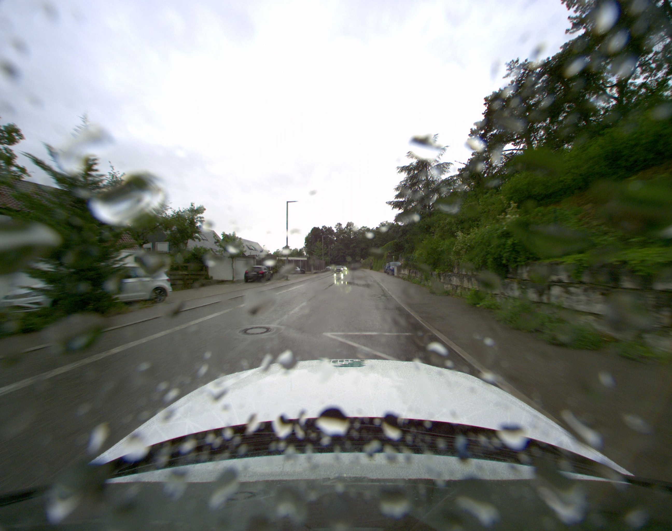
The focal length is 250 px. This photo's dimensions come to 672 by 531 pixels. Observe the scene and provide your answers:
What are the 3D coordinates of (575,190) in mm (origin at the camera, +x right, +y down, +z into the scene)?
(9348, -2901, 10029)

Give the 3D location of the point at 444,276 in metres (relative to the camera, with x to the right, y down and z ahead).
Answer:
(5.15, 0.59, 12.44)

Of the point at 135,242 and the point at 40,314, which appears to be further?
the point at 135,242

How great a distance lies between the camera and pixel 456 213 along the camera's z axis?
18.5m

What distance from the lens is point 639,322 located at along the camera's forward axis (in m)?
3.91

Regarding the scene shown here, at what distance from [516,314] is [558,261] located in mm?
1465

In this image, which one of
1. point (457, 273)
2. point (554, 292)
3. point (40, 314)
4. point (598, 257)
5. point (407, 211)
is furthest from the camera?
point (407, 211)

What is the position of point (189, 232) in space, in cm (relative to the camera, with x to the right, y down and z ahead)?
(-1173, -242, 1952)

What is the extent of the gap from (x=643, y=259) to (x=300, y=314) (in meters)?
7.28

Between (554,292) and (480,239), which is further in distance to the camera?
(480,239)

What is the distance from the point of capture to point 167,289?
10522mm

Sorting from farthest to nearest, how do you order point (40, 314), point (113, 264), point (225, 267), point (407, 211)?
1. point (407, 211)
2. point (225, 267)
3. point (113, 264)
4. point (40, 314)

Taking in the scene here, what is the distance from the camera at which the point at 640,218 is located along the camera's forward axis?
5037mm

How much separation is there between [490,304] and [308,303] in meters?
6.37

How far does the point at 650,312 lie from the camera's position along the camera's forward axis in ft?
12.2

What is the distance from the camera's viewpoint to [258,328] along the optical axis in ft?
20.9

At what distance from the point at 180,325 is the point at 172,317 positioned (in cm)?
140

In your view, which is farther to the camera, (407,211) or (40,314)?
(407,211)

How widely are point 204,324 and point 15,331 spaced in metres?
3.58

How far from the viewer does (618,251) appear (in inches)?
176

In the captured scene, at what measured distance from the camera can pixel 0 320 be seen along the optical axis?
5.20 m

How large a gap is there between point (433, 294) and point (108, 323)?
11.7 meters

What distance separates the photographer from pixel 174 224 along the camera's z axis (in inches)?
705
